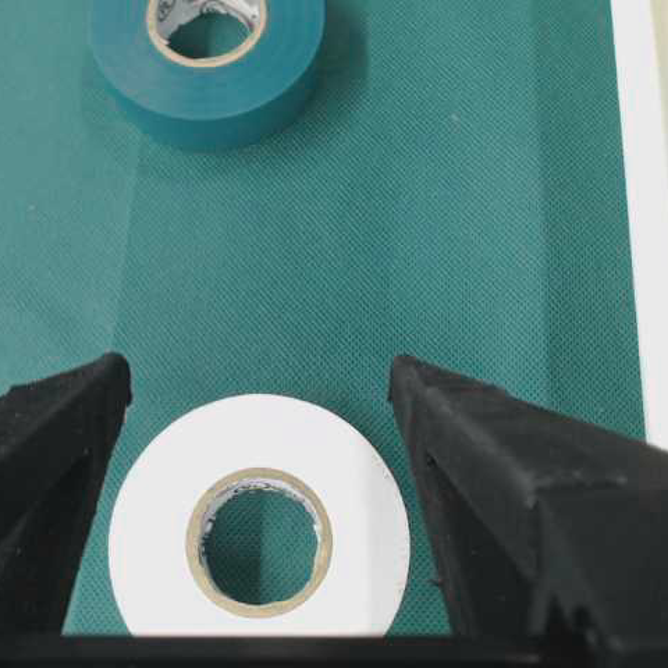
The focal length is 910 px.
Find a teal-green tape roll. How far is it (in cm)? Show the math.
Pixel: (228, 100)
Endpoints: (105, 75), (315, 75)
Span in the image = 315 - 105 = 210 px
True span ~ 6.3 cm
Distance from the camera = focal length * true span / span in the image = 910 * 6.3 / 210 = 27.3 cm
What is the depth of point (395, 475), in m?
0.247
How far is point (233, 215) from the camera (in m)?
0.273
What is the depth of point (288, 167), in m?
0.277
